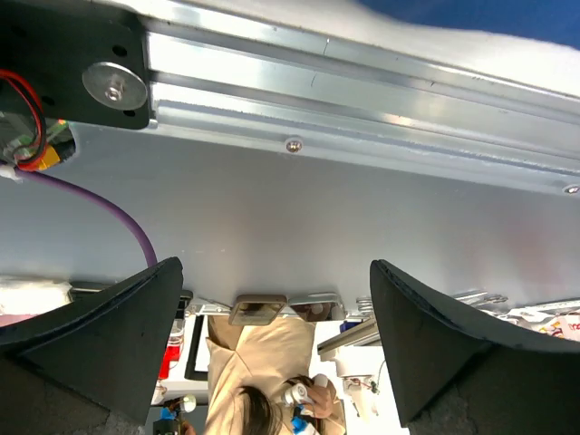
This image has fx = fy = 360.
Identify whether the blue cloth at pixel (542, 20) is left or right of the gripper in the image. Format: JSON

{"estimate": "right"}

